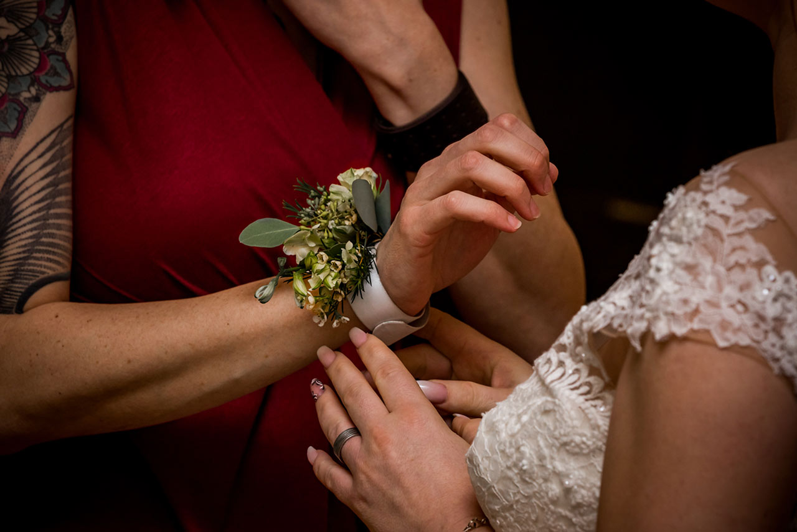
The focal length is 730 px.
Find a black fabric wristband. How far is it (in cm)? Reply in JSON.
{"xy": [432, 128], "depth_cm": 52.5}
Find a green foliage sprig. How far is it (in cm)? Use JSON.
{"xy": [327, 242], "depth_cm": 43.4}
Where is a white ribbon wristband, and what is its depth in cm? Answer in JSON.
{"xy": [385, 312], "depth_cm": 44.7}
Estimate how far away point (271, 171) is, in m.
0.502
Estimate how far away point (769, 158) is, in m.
0.288
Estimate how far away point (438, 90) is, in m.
0.519
